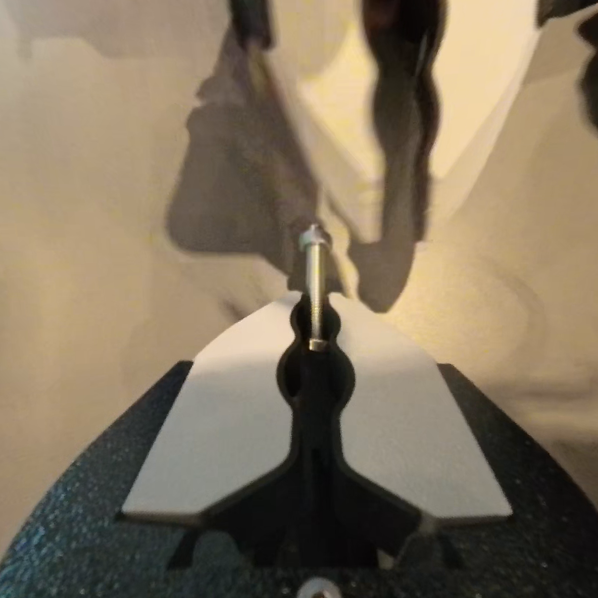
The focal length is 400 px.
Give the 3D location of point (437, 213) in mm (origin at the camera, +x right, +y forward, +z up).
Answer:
(41, 115, 24)

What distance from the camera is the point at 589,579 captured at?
2.01 inches

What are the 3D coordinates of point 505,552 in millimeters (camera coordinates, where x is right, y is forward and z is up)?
(31, 55, -38)

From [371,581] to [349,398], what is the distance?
0.043 meters

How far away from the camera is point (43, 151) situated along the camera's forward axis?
17.0 centimetres

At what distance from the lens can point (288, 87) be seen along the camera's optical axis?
0.107 metres

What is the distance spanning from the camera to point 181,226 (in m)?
0.159

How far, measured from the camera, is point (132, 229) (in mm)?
158

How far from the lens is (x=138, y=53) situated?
18.7 centimetres

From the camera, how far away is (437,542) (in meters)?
0.057

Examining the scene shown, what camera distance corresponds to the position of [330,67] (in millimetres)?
104

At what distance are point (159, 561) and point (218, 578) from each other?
11mm

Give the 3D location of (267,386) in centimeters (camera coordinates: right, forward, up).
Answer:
(-0.6, 8.8, -2.0)

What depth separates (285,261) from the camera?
154mm
